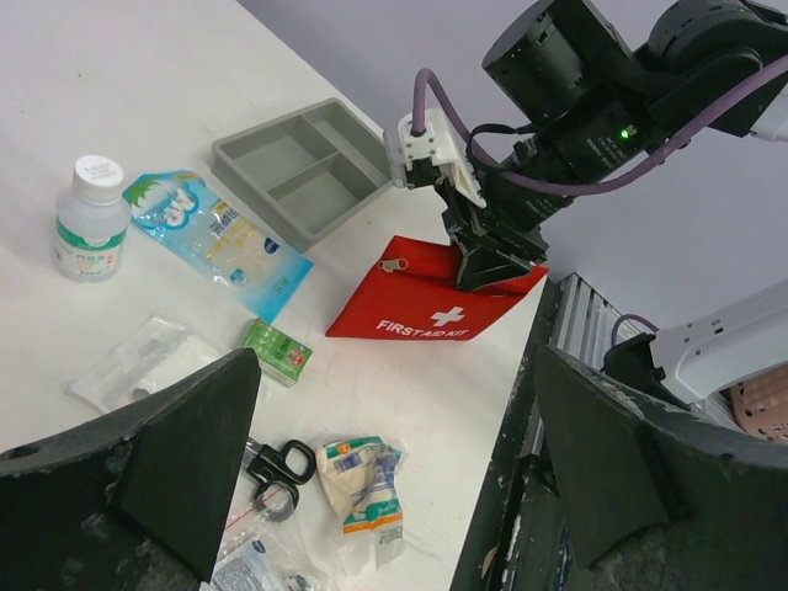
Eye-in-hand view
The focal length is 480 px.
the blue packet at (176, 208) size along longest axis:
6.8 inches
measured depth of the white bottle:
12.7 inches
